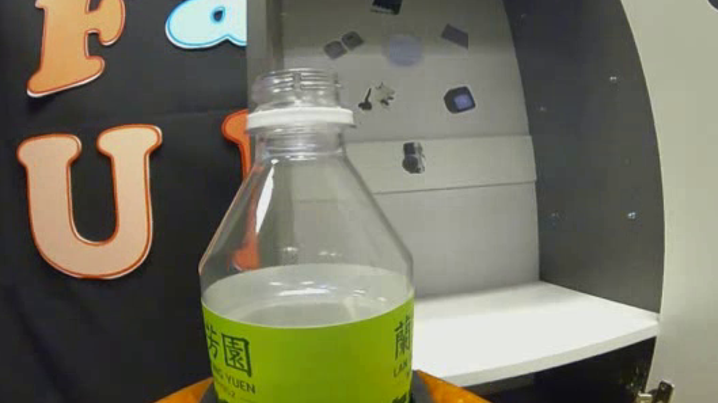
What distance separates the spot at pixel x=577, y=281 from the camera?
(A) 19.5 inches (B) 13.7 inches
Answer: A
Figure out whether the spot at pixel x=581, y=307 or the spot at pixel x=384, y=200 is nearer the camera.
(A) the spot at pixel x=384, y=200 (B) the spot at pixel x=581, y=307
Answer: B
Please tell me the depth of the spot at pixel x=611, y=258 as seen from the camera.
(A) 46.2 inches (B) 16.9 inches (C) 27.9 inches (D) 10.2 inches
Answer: B
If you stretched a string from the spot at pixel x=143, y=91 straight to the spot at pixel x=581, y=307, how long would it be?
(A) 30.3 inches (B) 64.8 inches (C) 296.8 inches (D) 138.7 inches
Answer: A
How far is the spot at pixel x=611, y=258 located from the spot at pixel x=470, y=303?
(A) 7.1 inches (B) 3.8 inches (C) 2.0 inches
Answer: A
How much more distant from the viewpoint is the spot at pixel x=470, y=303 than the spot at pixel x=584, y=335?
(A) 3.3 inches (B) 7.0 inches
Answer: B
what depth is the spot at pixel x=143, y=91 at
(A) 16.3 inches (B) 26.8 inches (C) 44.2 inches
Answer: B
